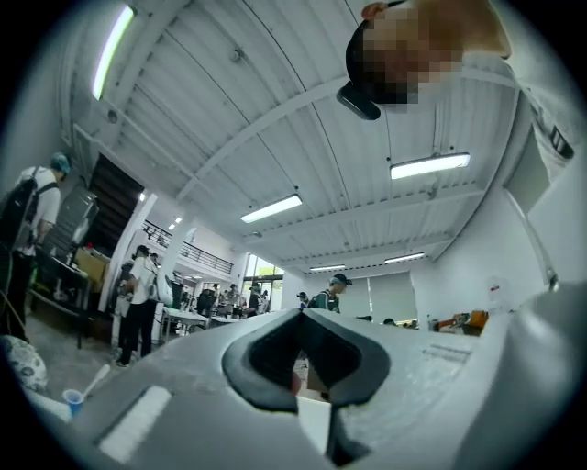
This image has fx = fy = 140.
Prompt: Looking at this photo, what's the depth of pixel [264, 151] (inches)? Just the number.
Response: 62.6

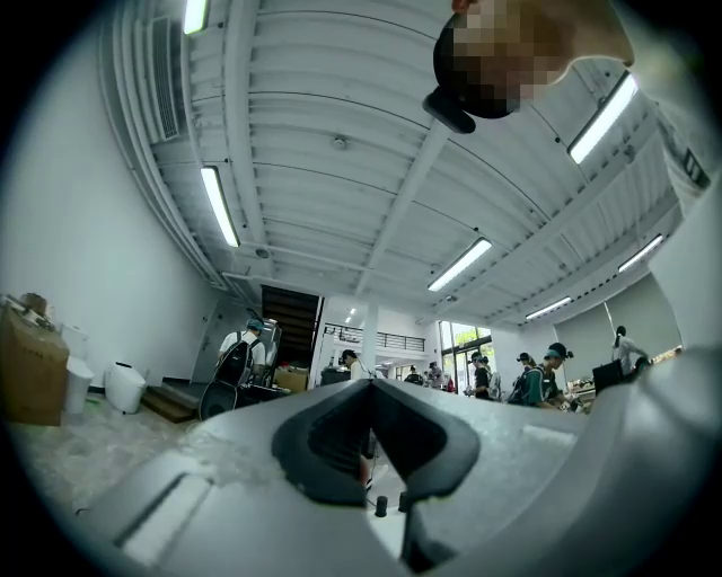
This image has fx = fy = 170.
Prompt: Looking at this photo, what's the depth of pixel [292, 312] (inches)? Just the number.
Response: 140.4

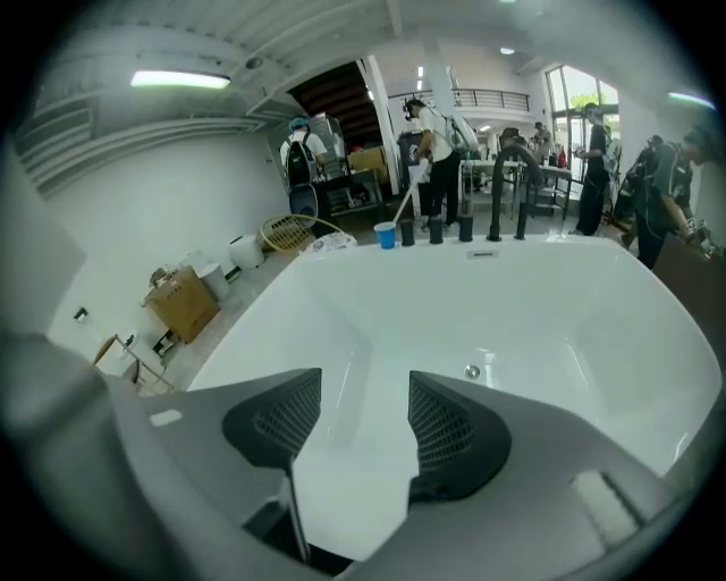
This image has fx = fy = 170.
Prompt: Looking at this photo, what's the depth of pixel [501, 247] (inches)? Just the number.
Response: 18.6

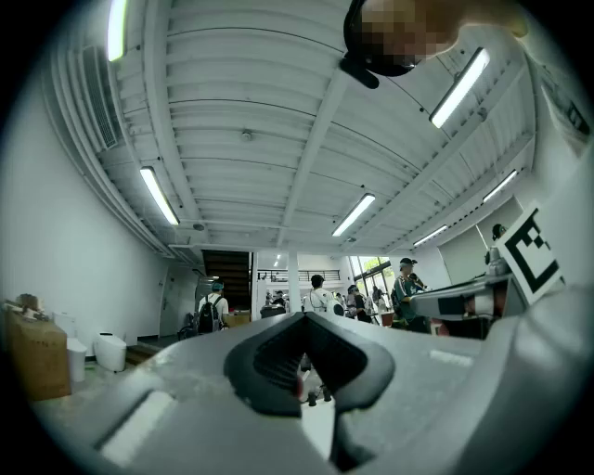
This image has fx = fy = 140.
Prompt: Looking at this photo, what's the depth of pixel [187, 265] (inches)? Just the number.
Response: 144.5

